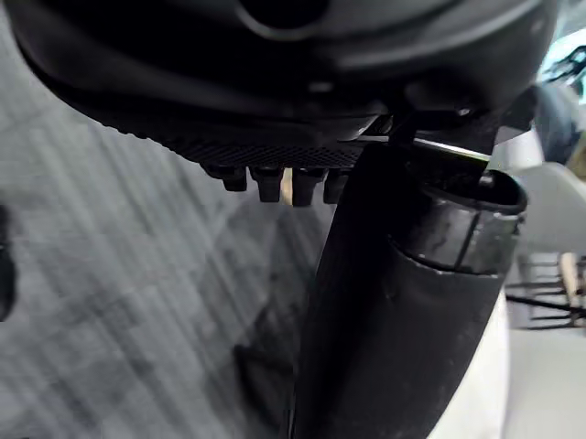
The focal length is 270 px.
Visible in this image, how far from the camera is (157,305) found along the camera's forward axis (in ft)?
2.122

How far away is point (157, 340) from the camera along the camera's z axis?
0.643 metres

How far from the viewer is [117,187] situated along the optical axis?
60.8 cm

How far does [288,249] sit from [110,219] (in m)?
0.488

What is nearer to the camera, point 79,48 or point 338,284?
point 79,48

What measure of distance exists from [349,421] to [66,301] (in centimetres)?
69.8

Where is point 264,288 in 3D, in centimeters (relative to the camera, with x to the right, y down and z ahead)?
(-12.6, 16.7, 83.8)

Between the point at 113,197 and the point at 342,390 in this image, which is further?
the point at 113,197

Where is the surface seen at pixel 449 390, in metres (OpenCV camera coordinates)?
(0.032, 0.035, 0.060)

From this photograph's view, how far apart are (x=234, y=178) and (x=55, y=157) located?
2.121 ft

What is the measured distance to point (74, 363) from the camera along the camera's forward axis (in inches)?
21.49

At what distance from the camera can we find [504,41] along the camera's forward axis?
38 millimetres

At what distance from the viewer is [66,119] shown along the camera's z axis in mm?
562

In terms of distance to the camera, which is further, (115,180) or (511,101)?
(115,180)

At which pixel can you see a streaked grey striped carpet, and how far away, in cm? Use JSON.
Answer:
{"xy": [110, 275], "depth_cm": 59.6}

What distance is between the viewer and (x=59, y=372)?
0.530 metres

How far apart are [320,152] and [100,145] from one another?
713mm

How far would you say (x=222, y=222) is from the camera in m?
0.753
